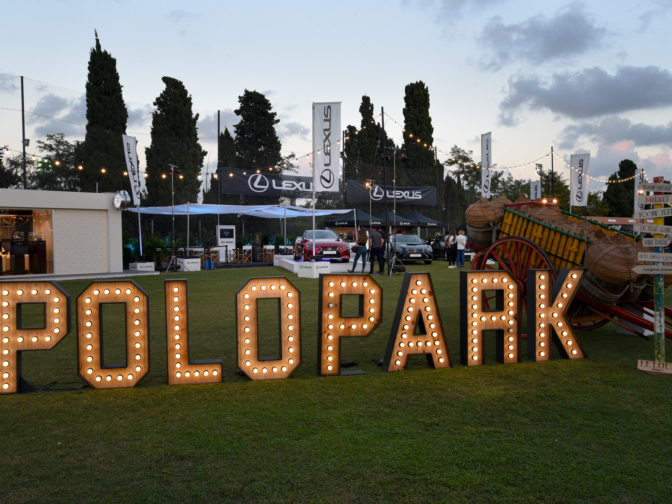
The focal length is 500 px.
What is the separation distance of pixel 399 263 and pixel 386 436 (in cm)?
1888

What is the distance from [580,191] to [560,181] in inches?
1012

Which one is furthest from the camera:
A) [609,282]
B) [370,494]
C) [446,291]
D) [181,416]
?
[446,291]

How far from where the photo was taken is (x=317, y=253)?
20.8 meters

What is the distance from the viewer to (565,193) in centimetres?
4893

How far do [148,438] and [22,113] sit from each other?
86.6ft

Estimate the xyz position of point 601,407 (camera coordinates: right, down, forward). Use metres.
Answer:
(2.22, 1.30, 4.18)

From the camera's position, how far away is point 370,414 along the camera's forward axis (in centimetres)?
400

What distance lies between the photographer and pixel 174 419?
3.90m

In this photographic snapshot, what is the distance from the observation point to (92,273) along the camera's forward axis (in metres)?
18.2

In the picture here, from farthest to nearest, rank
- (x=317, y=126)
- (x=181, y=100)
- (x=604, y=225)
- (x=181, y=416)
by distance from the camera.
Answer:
(x=181, y=100), (x=317, y=126), (x=604, y=225), (x=181, y=416)

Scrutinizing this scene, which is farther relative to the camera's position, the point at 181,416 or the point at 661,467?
the point at 181,416

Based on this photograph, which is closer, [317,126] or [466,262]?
[317,126]

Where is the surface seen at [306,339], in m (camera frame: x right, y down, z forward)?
(-0.41, 1.22, 6.92)

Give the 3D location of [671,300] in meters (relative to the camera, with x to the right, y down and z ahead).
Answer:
(6.95, 1.01, 10.40)

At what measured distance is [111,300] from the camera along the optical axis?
14.8 feet

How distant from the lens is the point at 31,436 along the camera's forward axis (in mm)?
3588

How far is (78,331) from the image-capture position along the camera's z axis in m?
4.51

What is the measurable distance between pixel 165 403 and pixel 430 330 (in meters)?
2.65

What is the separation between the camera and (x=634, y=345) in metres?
6.62

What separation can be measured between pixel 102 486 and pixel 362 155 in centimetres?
4064

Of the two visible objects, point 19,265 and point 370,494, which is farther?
point 19,265

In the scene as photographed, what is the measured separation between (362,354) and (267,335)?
1.68 metres
